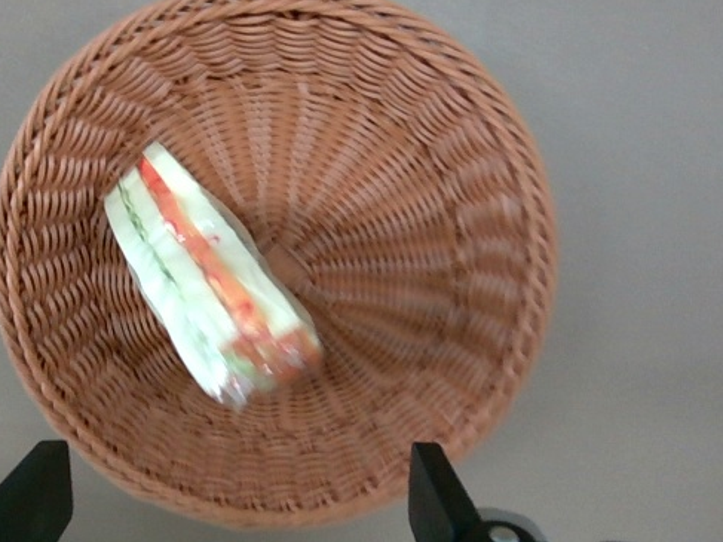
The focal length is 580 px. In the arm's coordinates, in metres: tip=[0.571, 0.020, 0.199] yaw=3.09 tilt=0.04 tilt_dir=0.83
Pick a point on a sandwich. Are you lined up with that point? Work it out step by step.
Sandwich: at (210, 281)
Spot straight below the gripper: (260, 366)
Offset right in the image ≈ -0.022 m
Offset up in the image ≈ 0.028 m
Image right, in the arm's axes = (cos(yaw), sin(yaw)) = (cos(3.09), sin(3.09)) = (-0.999, 0.052)
Image up, in the arm's axes = (-sin(yaw), cos(yaw)) = (-0.052, -0.999)
Move = offset right · image right + offset up · image up = -0.022 · (-0.999, 0.052) + 0.028 · (-0.052, -0.999) = (0.021, -0.029) m
Goal = tip + move = (0.571, 0.020) + (0.021, -0.029) = (0.592, -0.009) m
Length of the move = √(0.021² + (-0.029)²) = 0.036 m
Lined up (within 0.02 m)? 0.036 ≥ 0.02, so no
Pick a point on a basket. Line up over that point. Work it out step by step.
Basket: at (492, 199)
Spot straight below the gripper: (260, 366)
Offset right in the image ≈ 0.118 m
Offset up in the image ≈ 0.057 m
Image right, in the arm's axes = (cos(yaw), sin(yaw)) = (cos(3.09), sin(3.09)) = (-0.999, 0.052)
Image up, in the arm's axes = (-sin(yaw), cos(yaw)) = (-0.052, -0.999)
Move = offset right · image right + offset up · image up = 0.118 · (-0.999, 0.052) + 0.057 · (-0.052, -0.999) = (-0.121, -0.051) m
Goal = tip + move = (0.571, 0.020) + (-0.121, -0.051) = (0.450, -0.031) m
Length of the move = √((-0.121)² + (-0.051)²) = 0.131 m
Already lined up (within 0.02 m)? 0.131 ≥ 0.02, so no
